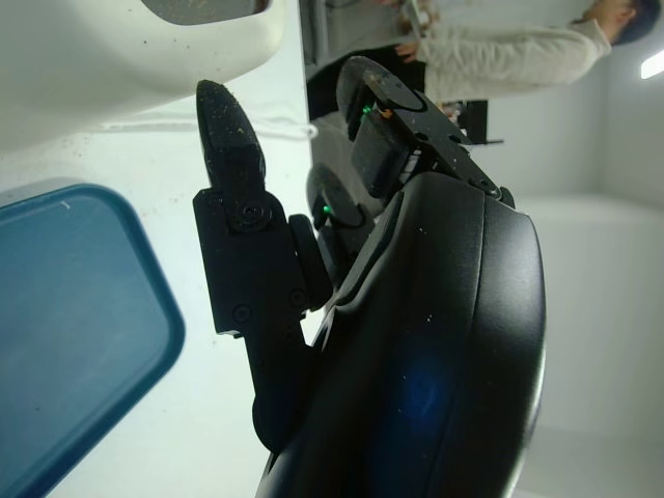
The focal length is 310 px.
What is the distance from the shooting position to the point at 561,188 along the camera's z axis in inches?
130.97

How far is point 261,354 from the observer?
2.73 inches

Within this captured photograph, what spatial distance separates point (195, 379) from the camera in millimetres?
317

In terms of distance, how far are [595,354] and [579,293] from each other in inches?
26.24

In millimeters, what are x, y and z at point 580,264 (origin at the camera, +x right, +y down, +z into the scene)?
(2442, 191, 2907)

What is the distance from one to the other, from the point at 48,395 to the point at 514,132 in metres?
4.030

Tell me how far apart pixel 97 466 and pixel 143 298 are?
12.6cm

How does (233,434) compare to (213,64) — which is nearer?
(213,64)

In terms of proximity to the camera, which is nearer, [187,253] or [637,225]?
[187,253]

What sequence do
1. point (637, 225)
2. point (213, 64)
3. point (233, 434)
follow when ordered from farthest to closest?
point (637, 225) > point (233, 434) > point (213, 64)

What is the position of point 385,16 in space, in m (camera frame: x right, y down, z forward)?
(0.478, -1.694, 2.305)

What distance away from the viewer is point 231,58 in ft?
0.388

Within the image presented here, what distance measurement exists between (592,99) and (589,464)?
3628 mm

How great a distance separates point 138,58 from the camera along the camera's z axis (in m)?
0.086

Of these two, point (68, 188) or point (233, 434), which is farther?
point (233, 434)

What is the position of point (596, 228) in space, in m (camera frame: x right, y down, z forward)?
(2.524, -0.137, 2.826)

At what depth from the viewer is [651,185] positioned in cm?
286.6

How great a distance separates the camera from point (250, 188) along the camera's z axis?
3.16 inches

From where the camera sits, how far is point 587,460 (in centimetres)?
299.5

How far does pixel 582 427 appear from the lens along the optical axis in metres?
3.213

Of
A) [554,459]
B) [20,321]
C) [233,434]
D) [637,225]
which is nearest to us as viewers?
[20,321]

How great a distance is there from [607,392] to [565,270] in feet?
4.538

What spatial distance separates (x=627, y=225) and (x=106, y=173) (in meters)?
3.859
